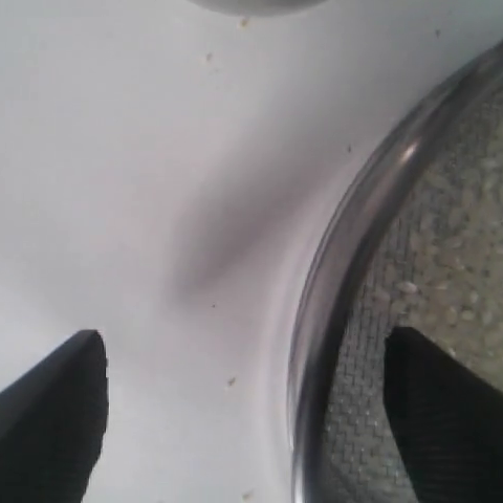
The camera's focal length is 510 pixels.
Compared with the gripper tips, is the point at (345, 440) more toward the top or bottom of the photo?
Bottom
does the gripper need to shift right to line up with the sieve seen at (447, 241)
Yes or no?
Yes
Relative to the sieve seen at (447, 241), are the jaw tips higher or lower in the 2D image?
Lower
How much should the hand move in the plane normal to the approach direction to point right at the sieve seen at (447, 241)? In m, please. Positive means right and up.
[0.05, 0.02]
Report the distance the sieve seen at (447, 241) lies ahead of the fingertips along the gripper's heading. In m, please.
0.02
